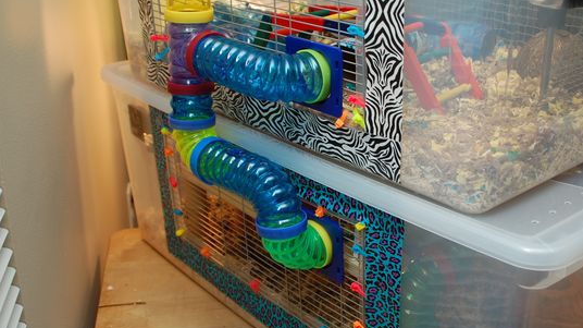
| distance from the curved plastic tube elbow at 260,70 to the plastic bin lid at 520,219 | 0.38 m |
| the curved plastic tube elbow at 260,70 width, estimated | 0.06 m |
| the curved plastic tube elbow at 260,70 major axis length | 0.19 m |
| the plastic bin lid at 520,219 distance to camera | 1.20 m |
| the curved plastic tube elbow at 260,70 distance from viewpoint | 1.28 m |
